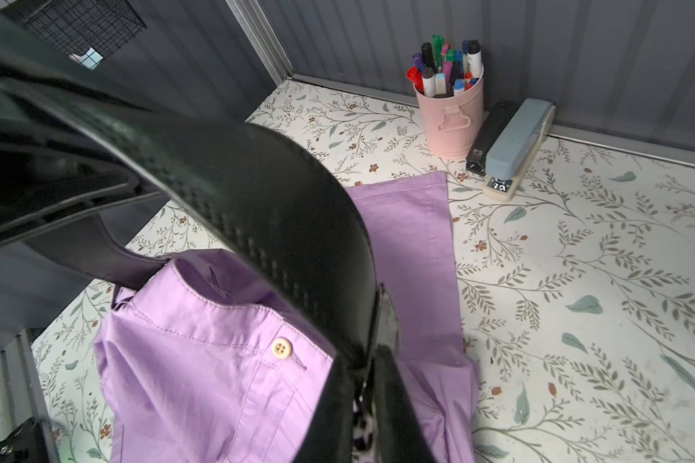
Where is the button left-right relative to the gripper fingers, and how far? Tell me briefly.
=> Best guess: 67 millimeters left.
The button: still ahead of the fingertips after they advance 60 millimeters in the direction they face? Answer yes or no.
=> Yes.
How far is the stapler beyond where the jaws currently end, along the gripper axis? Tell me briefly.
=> Around 320 millimeters to go.
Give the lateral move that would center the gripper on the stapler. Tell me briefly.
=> Just about 187 millimeters right.
